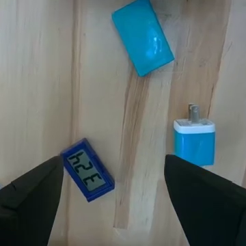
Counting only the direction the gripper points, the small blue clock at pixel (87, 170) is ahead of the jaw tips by 4 in.
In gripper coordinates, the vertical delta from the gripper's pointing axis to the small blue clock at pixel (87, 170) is 3 in down.
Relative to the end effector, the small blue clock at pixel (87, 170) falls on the left.
